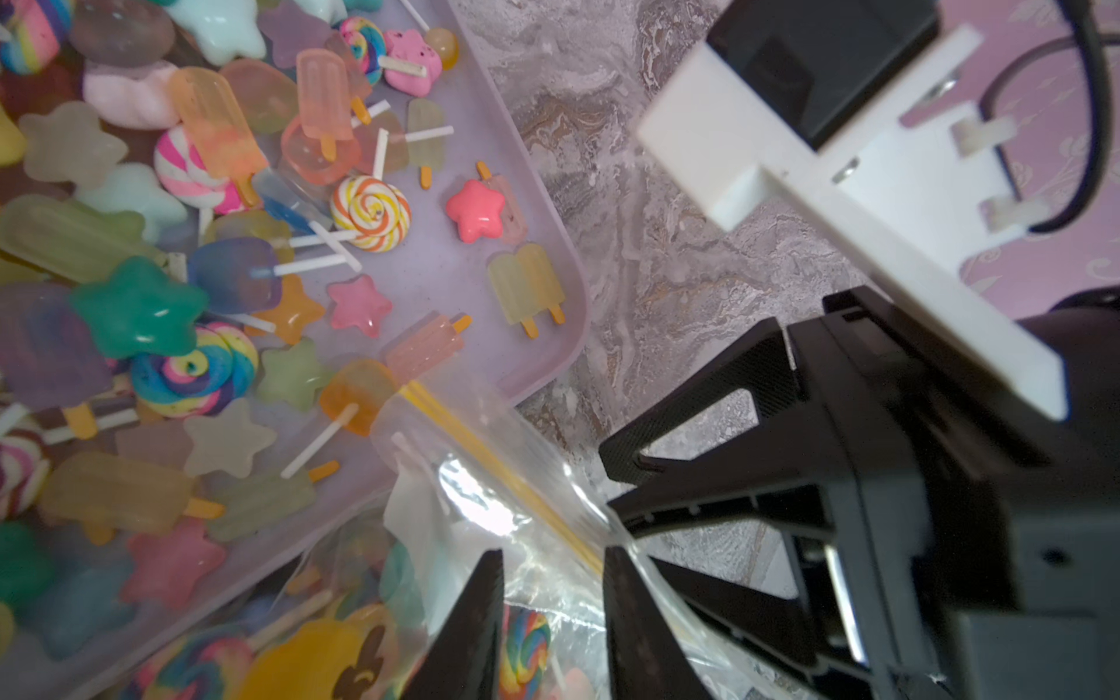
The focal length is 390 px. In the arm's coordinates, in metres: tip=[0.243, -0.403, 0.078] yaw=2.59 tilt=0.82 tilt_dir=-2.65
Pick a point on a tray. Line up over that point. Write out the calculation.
Tray: pixel (429, 275)
Where the gripper would land: (478, 520)
Offset right in the picture ≈ -0.023 m
Offset up in the picture ≈ 0.087 m
Picture right, in the arm's axes = (cos(yaw), sin(yaw)) = (cos(2.59), sin(2.59)) = (-0.852, 0.524)
Picture up, in the arm's axes = (-sin(yaw), cos(yaw)) = (-0.524, -0.852)
Move = offset right * picture right + offset up * picture up = -0.023 * (-0.852, 0.524) + 0.087 * (-0.524, -0.852) = (-0.026, -0.086) m
New position = tip + move = (0.243, -0.403) + (-0.026, -0.086) = (0.217, -0.489) m
Length of the move = sqrt((-0.026)^2 + (-0.086)^2) = 0.090 m
Lined up already (within 0.02 m)? 0.090 >= 0.02, so no
